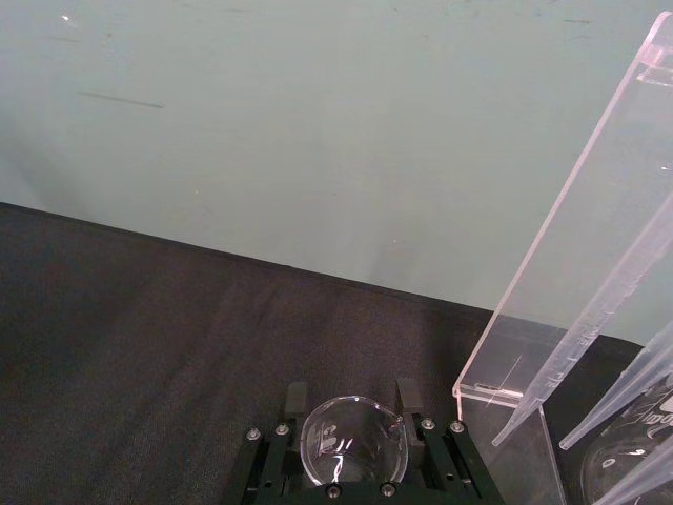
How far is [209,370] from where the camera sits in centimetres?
22.2

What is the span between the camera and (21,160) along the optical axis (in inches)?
24.50

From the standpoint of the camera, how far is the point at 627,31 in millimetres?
386

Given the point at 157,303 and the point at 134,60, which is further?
the point at 134,60

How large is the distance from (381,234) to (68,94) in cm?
45.9

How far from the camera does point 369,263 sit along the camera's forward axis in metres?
0.64

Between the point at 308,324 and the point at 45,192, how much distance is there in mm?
615

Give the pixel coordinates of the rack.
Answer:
[573,253]

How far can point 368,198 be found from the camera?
0.56 m

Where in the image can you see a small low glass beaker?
(352, 445)

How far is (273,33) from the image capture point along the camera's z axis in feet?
1.47

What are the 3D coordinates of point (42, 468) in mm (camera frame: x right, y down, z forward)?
(-125, 92, 175)

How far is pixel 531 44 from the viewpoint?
16.01 inches

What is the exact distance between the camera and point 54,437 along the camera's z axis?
185 mm

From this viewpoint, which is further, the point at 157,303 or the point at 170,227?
the point at 170,227

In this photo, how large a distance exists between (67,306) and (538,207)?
506 mm

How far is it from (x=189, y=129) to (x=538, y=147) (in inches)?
17.05

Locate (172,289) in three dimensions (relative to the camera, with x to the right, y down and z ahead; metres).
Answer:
(-0.103, 0.023, 0.262)

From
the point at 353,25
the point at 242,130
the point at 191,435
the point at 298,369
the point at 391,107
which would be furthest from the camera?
the point at 242,130
